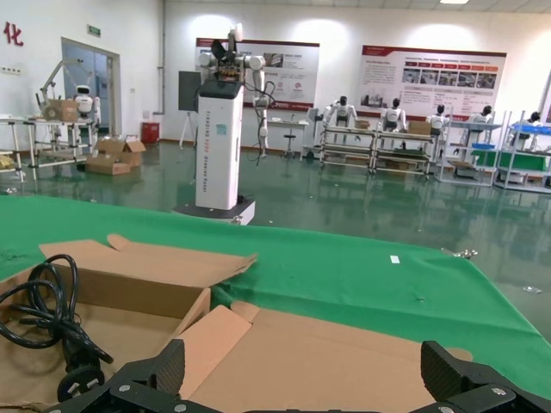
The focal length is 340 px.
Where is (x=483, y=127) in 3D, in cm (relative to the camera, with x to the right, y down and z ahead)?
(352.9, -138.5, 572.5)

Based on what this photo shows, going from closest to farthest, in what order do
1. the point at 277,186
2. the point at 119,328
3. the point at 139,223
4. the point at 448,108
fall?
the point at 119,328 → the point at 139,223 → the point at 277,186 → the point at 448,108

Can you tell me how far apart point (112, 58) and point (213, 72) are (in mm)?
4474

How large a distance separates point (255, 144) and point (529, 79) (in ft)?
16.667

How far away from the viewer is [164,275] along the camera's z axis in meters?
0.484

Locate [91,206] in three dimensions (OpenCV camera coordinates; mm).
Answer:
(-491, -6, 886)

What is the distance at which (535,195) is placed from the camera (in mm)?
5194

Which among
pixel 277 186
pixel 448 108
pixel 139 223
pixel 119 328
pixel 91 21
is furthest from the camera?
pixel 448 108

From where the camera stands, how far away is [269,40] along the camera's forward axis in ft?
21.305

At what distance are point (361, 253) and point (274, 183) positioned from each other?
401.3cm

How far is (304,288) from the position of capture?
556mm

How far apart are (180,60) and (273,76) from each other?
6.345 feet

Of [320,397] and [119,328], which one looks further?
[119,328]

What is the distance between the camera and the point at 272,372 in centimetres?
35.4

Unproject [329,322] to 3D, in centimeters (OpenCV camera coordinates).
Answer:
(7.1, 15.6, 46.2)

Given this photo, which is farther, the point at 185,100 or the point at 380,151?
the point at 185,100

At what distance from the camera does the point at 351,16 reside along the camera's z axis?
621.2 cm

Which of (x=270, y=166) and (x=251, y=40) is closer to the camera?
(x=270, y=166)

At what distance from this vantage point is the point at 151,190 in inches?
157.49

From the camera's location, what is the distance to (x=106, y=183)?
4144mm

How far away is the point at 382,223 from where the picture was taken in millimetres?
3483

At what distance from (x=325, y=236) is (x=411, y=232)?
9.028ft

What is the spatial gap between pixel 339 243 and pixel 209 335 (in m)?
0.444
